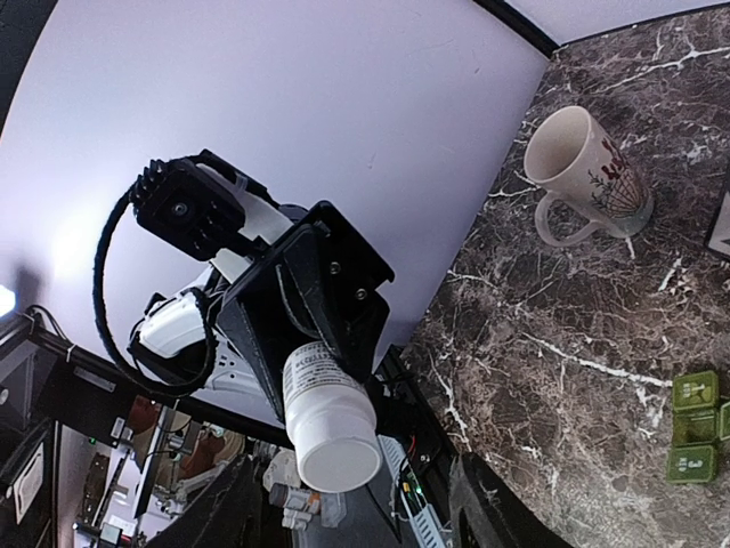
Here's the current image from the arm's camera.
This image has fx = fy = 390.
Input: On a mirror-reversed display of this view, which side of the patterned mug would the white bottle at (327, 408) show up on, left or right?
Output: right
Input: After turning this image a quarter turn counterclockwise, is the patterned mug below or above the white bottle at (327, 408)?
Output: above
Input: A gripper starting at the camera moves straight at a fixed speed. Which of the patterned mug or the white bottle at (327, 408) takes more time to reach?
Output: the patterned mug
Input: Reading the image from its top edge downward, does the white bottle at (327, 408) come after the patterned mug?
Output: yes
